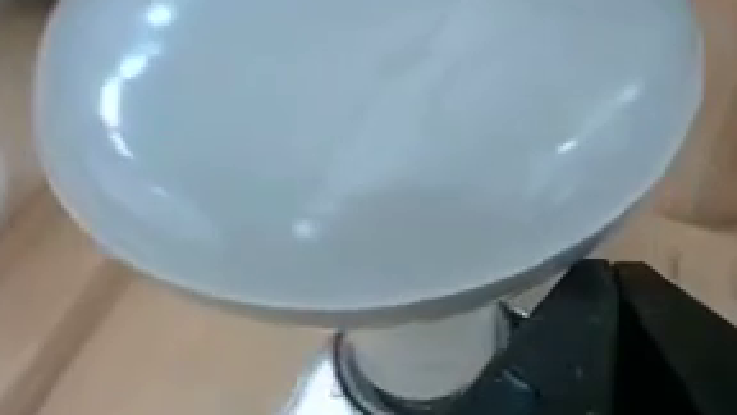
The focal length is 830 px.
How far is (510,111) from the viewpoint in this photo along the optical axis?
4.55 inches

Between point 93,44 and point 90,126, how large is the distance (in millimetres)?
14

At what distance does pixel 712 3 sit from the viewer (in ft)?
1.15

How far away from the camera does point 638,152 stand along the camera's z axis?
11.3 centimetres

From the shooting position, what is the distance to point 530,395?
0.221 feet

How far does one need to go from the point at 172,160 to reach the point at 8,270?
217 millimetres

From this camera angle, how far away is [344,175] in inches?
4.49

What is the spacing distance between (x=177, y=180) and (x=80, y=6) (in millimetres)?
37

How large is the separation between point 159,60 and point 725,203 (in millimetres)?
231

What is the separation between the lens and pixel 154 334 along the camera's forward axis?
288 mm

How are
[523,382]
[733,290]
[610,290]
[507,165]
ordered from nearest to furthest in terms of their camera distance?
[523,382] < [610,290] < [507,165] < [733,290]

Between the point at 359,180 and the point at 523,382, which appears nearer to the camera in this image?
the point at 523,382

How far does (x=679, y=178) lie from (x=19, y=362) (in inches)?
9.20

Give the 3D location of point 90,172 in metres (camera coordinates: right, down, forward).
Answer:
(-0.036, -0.005, 0.119)

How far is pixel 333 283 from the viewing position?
0.361 feet

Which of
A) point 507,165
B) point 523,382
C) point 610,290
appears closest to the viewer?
point 523,382

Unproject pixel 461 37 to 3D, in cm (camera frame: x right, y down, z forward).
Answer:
(1.4, -2.5, 12.1)

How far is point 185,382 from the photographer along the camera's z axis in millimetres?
276

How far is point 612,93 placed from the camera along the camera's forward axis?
0.12m

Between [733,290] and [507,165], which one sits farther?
[733,290]

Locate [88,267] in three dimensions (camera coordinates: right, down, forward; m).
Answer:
(-0.094, 0.020, 0.307)

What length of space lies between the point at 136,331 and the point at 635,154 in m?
0.21

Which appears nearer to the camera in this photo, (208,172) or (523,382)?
(523,382)
